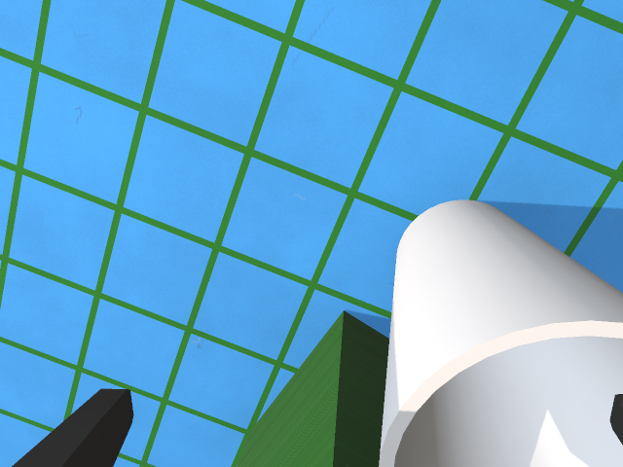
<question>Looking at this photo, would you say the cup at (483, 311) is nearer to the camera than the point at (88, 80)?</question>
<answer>Yep.</answer>
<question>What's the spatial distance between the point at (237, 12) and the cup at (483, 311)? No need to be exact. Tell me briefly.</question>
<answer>The distance separating the point at (237, 12) and the cup at (483, 311) is roughly 138 mm.</answer>
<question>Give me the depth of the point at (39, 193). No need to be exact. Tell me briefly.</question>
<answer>In camera coordinates, the point at (39, 193) has a depth of 208 mm.</answer>
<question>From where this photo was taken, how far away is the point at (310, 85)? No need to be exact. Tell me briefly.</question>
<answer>The depth of the point at (310, 85) is 182 mm.</answer>
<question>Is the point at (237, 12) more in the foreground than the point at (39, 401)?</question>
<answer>Yep.</answer>
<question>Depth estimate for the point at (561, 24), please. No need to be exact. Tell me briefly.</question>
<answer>The point at (561, 24) lies at roughly 168 mm from the camera.</answer>
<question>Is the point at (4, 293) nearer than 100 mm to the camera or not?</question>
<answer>Nope.</answer>
